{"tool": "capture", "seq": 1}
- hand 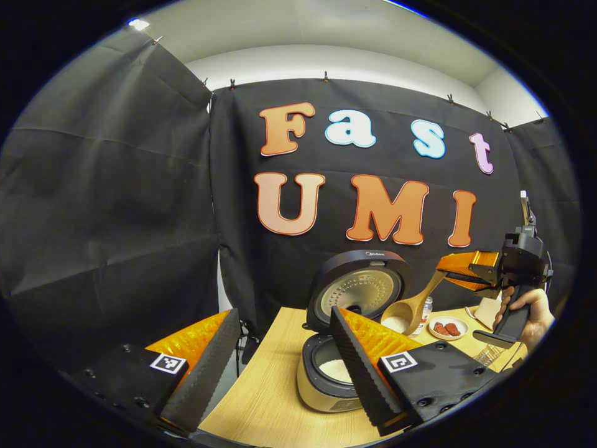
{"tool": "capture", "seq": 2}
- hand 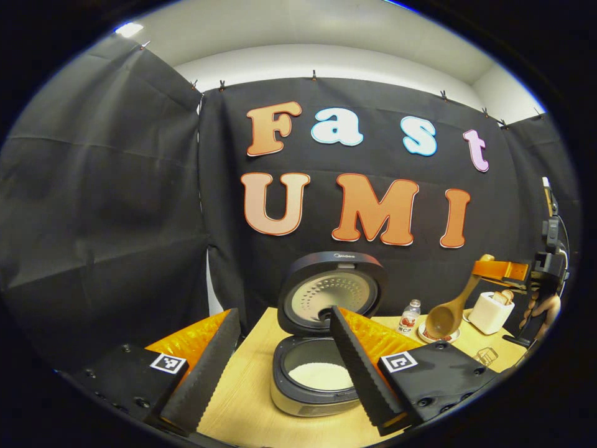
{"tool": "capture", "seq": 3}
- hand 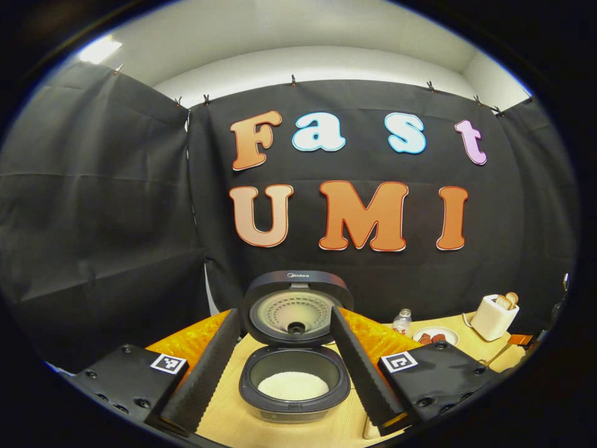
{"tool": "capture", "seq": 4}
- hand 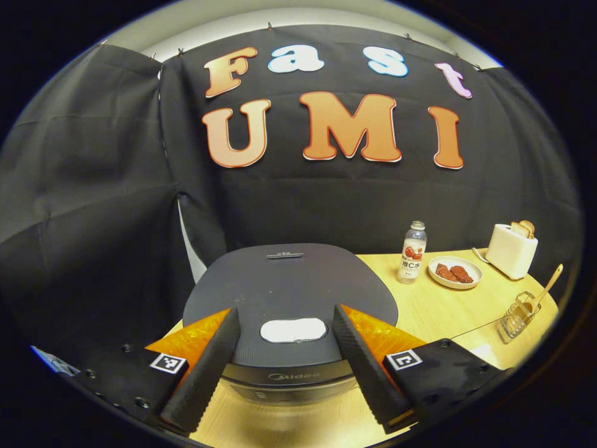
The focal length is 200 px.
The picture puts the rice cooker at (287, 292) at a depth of 18.4 centimeters.
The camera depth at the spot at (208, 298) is 16.8 centimeters.
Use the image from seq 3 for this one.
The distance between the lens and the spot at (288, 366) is 36.7 centimeters.
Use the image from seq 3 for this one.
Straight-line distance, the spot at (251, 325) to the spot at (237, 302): 71.8 centimeters.
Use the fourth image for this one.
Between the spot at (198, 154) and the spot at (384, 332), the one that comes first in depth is the spot at (384, 332).
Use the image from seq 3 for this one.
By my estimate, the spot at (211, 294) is 99.1 centimeters from the camera.
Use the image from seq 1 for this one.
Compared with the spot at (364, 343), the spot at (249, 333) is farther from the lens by 101.5 centimeters.
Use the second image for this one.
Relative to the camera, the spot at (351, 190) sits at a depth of 78.5 centimeters.
